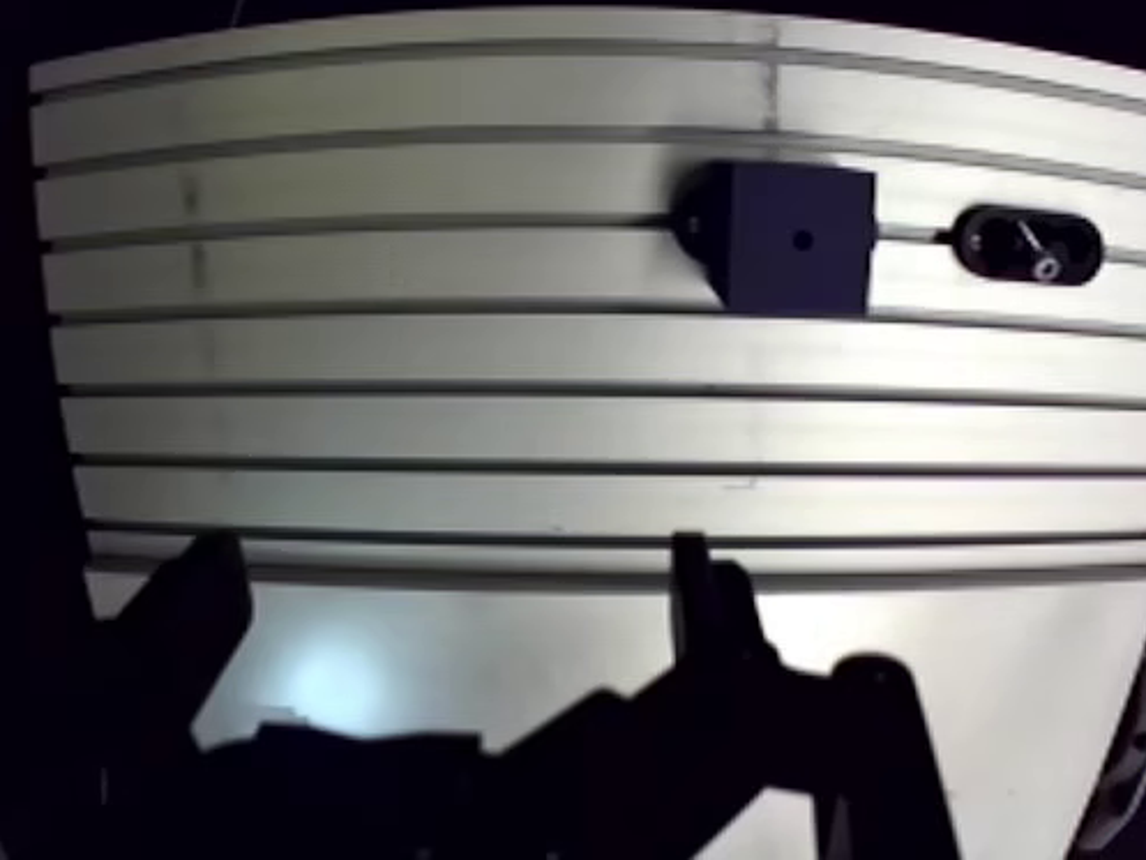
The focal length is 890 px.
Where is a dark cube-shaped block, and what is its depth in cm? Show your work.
Position in the image: (773, 222)
Edges: (773, 162), (773, 314)
Span in pixels = 314 - 162 = 152 px
True span ≈ 7.7 cm
Depth = focal length * true span / span in pixels = 890 * 7.7 / 152 = 45.1 cm
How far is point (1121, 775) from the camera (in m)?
0.623
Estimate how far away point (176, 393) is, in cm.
52.5
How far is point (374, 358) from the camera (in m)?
0.517
